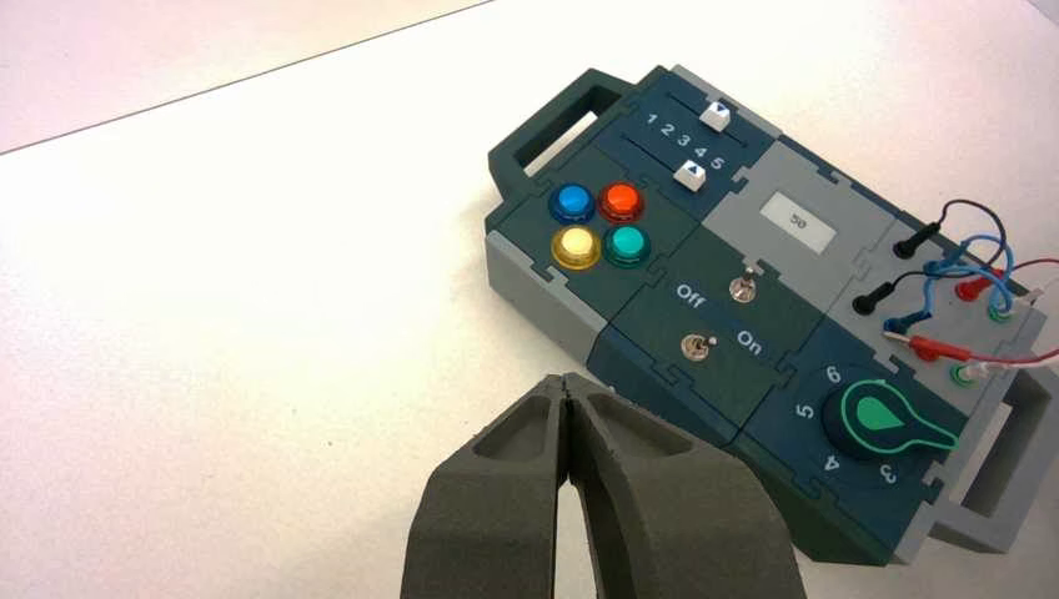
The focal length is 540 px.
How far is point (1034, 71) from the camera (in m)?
0.56
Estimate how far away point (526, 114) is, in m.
0.52
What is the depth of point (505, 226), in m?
0.38
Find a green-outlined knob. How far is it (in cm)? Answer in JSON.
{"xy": [873, 421], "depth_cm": 30.7}
